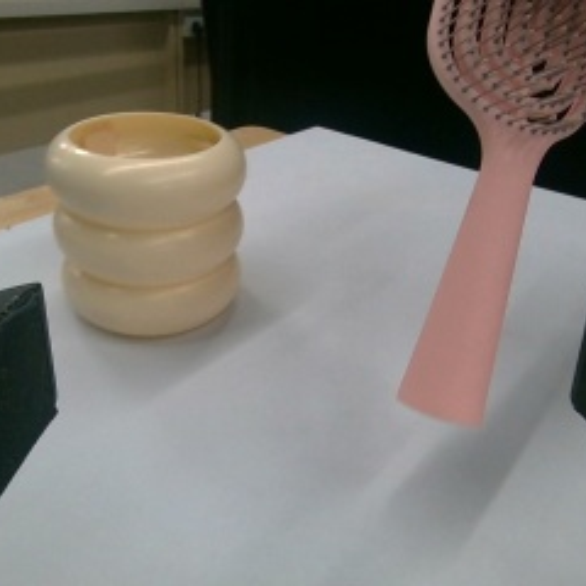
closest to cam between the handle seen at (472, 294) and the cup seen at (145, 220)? The handle.
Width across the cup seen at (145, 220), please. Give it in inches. Approx. 3.8 in.
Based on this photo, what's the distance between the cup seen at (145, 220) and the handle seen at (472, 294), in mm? Approx. 147 mm.
